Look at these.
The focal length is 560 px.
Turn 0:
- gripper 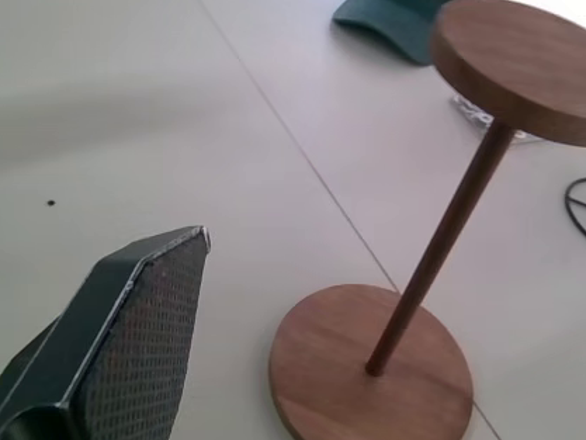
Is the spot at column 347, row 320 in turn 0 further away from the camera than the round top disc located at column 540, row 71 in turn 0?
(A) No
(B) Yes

B

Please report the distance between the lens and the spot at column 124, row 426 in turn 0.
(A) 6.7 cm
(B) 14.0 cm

A

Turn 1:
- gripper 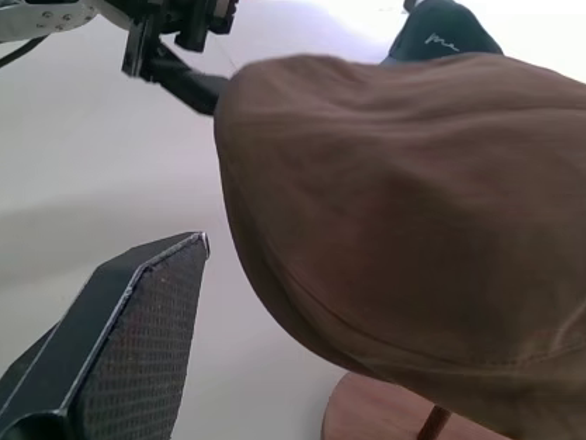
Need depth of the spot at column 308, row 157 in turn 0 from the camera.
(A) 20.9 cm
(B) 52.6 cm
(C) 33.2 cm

B

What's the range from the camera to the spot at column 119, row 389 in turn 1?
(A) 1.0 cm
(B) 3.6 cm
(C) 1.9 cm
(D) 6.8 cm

D

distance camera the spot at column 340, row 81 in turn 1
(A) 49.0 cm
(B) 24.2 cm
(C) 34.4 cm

B

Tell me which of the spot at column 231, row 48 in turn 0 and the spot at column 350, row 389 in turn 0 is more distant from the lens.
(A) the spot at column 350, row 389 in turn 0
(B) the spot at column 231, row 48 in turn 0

B

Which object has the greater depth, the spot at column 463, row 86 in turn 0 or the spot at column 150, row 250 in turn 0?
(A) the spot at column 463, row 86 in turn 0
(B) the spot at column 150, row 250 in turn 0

A

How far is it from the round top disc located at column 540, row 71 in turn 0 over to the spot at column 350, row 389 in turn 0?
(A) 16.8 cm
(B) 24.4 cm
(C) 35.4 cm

B

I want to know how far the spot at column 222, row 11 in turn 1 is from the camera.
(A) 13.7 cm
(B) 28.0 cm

B

